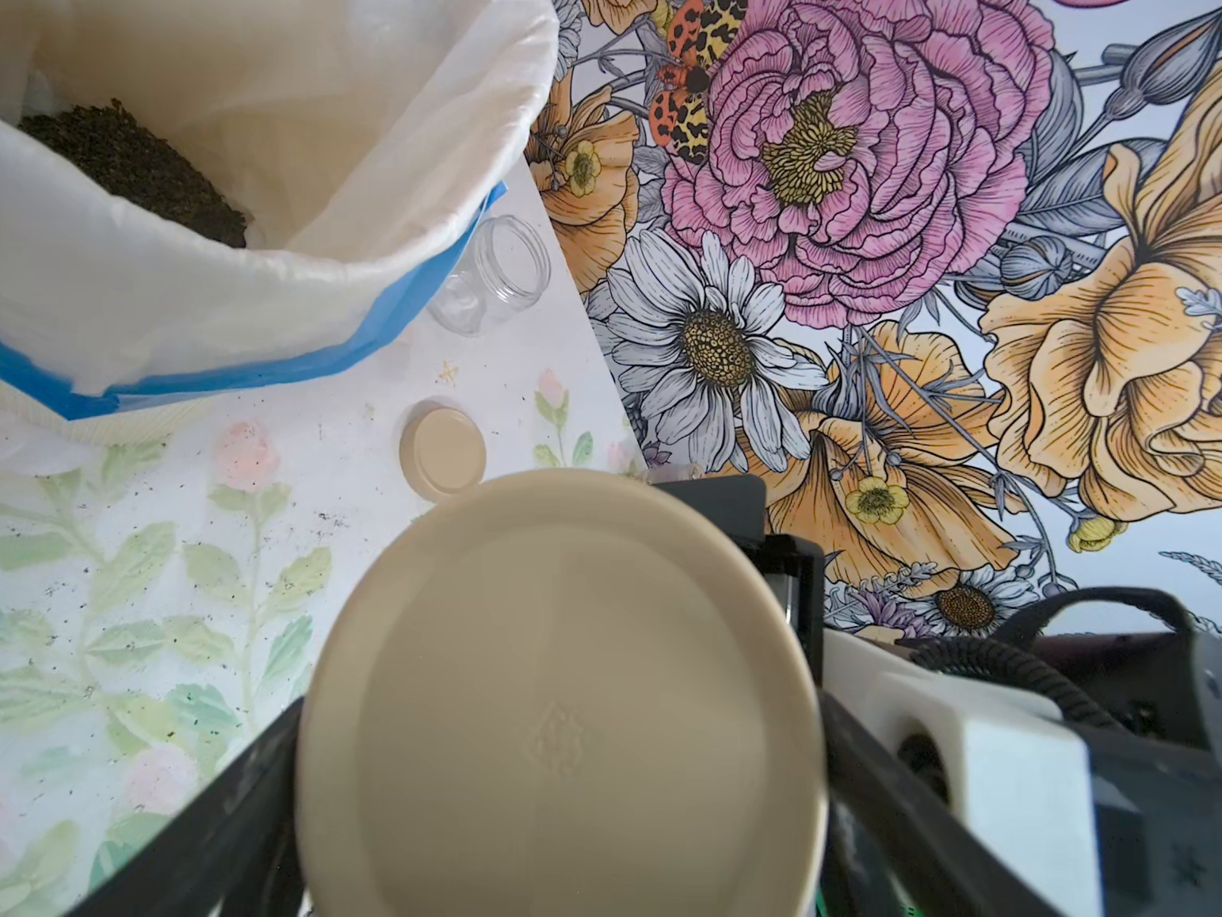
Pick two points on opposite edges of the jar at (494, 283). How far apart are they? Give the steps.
Real size ~ 12.8 cm
Opposite edges: (463, 334), (530, 226)
Size in pixels = sqrt((530 - 463)**2 + (334 - 226)**2) = 127 px
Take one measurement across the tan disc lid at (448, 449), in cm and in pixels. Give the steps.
Real size ~ 8.3 cm
Opposite edges: (402, 468), (481, 437)
Size in pixels = sqrt((481 - 402)**2 + (468 - 437)**2) = 85 px
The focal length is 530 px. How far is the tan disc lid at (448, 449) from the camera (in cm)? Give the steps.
Distance = focal length * real size / size in pixels = 530 * 8.3 / 85 = 51.8 cm
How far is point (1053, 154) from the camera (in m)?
0.461
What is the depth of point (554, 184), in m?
0.757
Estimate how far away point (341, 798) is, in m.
0.075
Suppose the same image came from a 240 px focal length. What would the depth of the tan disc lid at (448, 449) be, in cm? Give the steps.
Distance = focal length * real size / size in pixels = 240 * 8.3 / 85 = 23.4 cm
